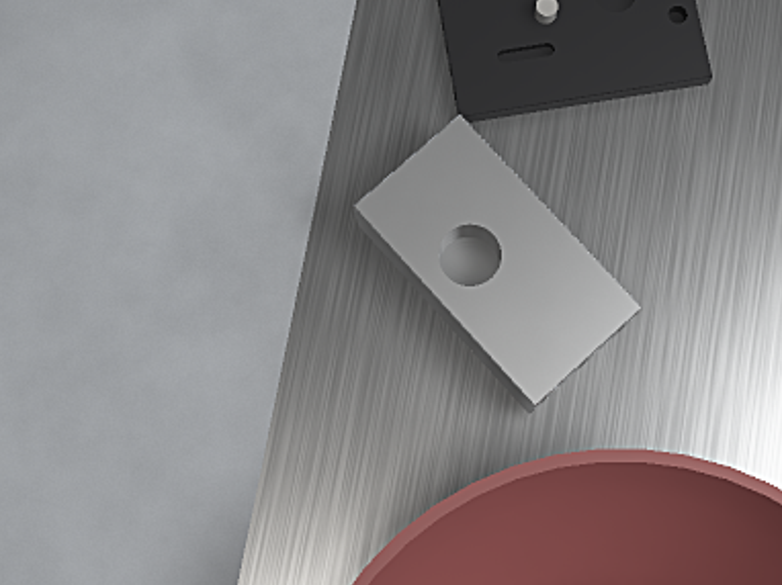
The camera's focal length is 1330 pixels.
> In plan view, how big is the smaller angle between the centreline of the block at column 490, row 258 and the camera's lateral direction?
49 degrees
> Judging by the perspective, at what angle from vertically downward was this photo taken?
10 degrees
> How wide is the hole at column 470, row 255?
1.0 inches
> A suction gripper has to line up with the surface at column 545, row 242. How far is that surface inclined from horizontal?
0 degrees
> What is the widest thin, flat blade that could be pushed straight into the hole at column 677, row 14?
0.3 inches
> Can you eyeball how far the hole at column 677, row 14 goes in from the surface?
0.3 inches
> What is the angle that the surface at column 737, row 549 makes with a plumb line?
29 degrees
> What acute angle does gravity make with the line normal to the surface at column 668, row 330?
0 degrees
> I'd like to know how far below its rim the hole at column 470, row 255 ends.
1.0 inches
